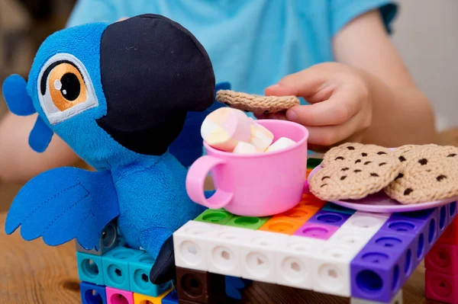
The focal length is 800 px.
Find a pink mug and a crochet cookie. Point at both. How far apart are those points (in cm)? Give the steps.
Pink mug: at (253, 176), depth ~ 46.7 cm
Crochet cookie: at (355, 174), depth ~ 48.2 cm
Offset across the image ~ 6.2 cm
Depth offset = 48.2 - 46.7 = 1.5 cm
Straight-line distance = sqrt(offset across the image**2 + depth offset**2) = sqrt(6.2**2 + 1.5**2) = 6.4 cm
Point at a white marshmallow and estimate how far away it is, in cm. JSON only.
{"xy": [226, 129], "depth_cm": 47.6}
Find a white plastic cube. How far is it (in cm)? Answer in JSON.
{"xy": [297, 261], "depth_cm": 43.5}
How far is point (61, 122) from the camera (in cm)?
49.9
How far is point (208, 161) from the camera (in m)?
0.462
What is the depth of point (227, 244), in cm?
45.0
